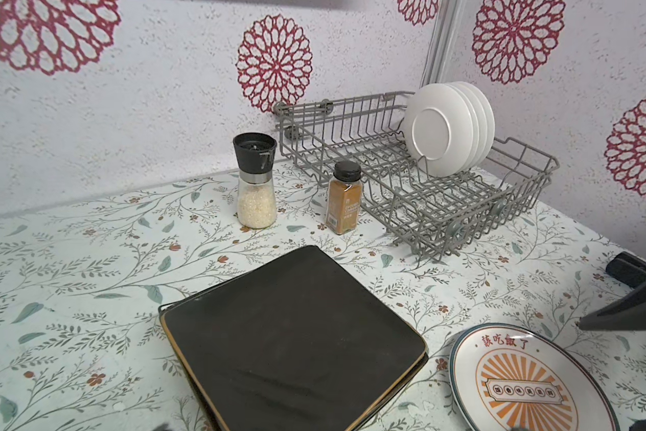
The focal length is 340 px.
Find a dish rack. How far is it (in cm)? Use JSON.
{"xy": [356, 138], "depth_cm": 88.4}
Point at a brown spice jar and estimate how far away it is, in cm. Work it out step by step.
Pixel: (346, 183)
Edge pixels: (340, 234), (348, 160)
Span in the image = sqrt((348 - 340)^2 + (234 - 160)^2) = 74 px
Physical span: about 11.3 cm
Distance from the camera = focal length * physical span / span in the image = 340 * 11.3 / 74 = 51.9 cm
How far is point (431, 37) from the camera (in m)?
0.90
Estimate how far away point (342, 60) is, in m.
0.78
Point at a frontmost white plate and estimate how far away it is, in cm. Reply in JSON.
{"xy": [520, 384], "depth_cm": 39.9}
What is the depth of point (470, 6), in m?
0.83
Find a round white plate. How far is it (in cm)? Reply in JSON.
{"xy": [438, 132], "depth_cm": 71.4}
